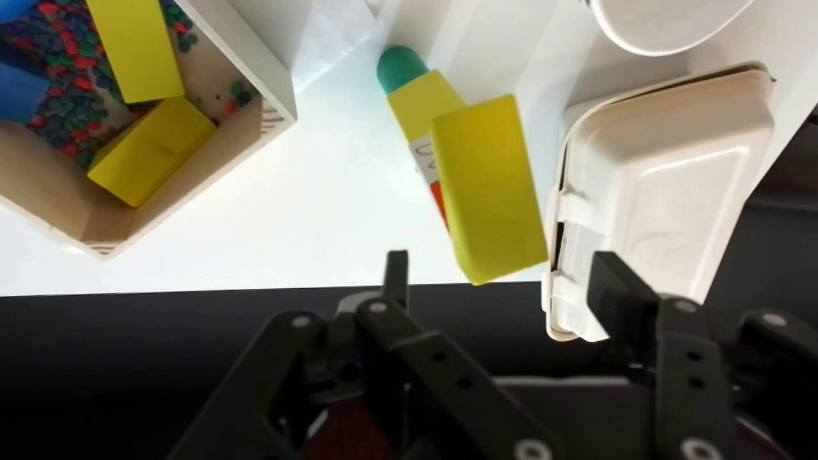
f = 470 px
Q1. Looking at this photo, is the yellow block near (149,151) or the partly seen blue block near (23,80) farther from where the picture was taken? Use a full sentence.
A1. Of the yellow block near (149,151) and the partly seen blue block near (23,80), the more distant from the viewpoint is the yellow block.

